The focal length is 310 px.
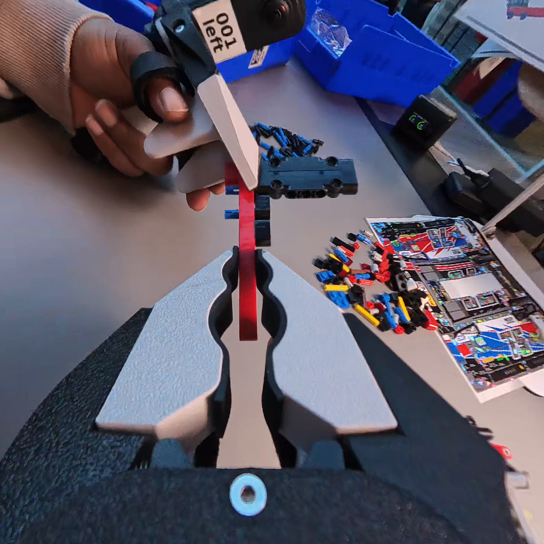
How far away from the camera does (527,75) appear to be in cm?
31.0

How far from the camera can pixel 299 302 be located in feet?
0.326

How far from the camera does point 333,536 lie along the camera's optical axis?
0.147 feet

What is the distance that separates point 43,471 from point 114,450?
0.012 meters

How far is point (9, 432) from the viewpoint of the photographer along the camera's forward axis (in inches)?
5.04

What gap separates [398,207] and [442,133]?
0.819 ft

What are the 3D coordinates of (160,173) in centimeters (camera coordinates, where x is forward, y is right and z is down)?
(22.8, -8.6, -7.4)

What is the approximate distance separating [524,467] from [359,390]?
0.870ft

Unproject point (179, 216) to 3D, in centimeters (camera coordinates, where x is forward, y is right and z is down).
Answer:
(24.6, -7.7, -4.4)

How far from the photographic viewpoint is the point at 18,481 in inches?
1.96

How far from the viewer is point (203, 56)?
164 mm

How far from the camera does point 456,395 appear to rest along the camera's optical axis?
256 millimetres

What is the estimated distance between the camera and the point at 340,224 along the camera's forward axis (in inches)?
13.13

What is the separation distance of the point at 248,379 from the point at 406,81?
2.157 feet

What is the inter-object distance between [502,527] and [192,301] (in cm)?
8.4

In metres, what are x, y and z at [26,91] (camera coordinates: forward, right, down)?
(0.217, -0.183, -0.134)

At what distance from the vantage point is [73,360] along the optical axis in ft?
0.509

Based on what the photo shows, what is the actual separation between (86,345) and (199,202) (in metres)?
0.113
